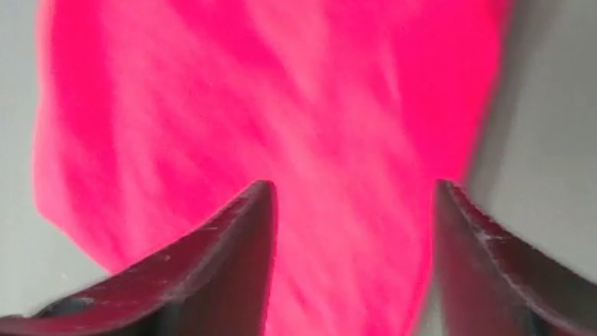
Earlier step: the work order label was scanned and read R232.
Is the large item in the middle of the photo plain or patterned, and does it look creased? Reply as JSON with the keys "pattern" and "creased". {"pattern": "plain", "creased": true}
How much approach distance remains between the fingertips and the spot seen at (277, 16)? About 3.0 inches.
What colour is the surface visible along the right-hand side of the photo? The surface on the right-hand side is grey.
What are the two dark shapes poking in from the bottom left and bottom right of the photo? Gripper fingers
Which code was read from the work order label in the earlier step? The work order label read R232.
